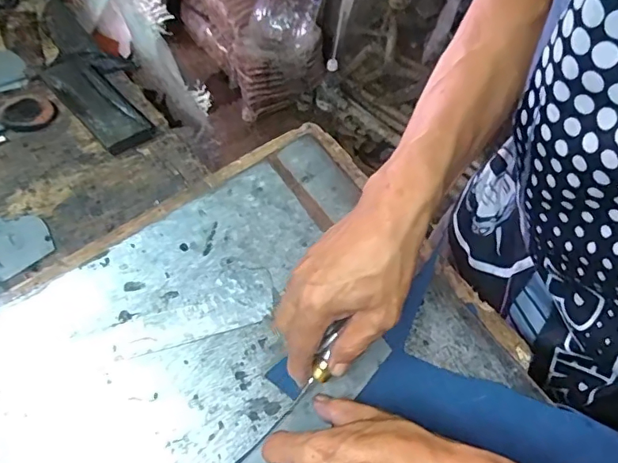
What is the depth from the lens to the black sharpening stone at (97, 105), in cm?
55.8
